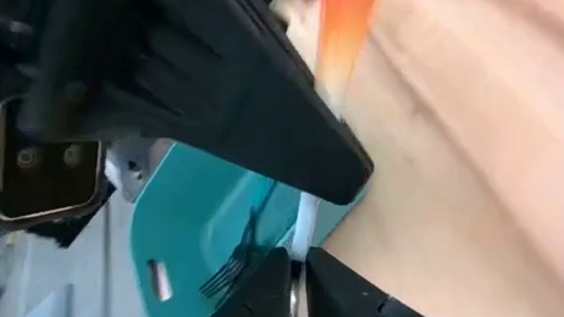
### distance camera the teal tray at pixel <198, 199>
Answer in cm.
38.5 centimeters

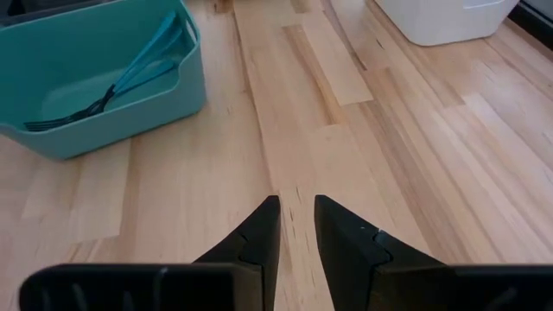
### distance camera the teal tray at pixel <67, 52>
Answer in cm.
31.8 centimeters

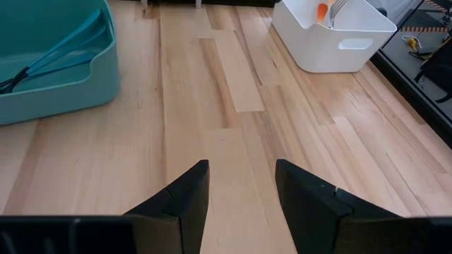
### distance camera the teal tray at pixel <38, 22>
Answer in cm.
28.5 centimeters

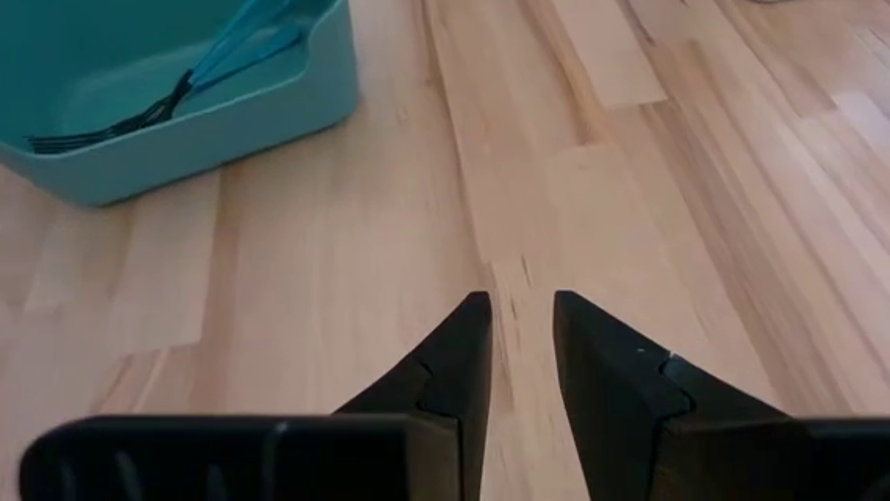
### distance camera the teal tray at pixel <111, 7>
Answer in cm.
31.4 centimeters

